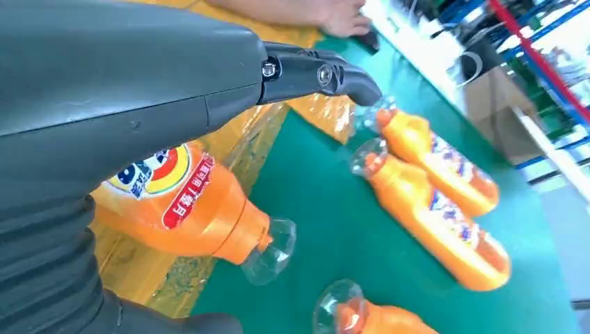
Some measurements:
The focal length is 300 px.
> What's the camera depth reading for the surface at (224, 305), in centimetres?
25.5 centimetres.
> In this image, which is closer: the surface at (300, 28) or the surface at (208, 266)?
The surface at (208, 266).
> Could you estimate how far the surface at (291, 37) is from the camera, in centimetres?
49.1 centimetres.
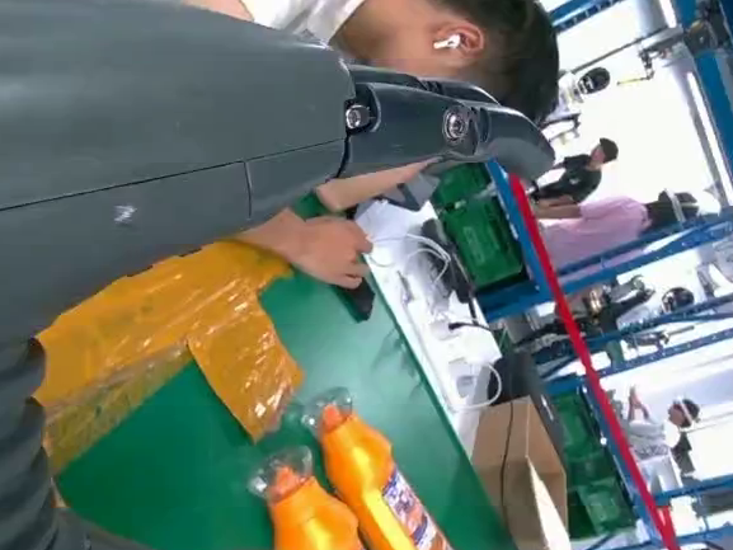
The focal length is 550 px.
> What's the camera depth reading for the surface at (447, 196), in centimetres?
244.3 centimetres.
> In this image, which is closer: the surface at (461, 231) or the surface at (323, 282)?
The surface at (323, 282).
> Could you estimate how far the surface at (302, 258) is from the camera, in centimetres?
67.1 centimetres.
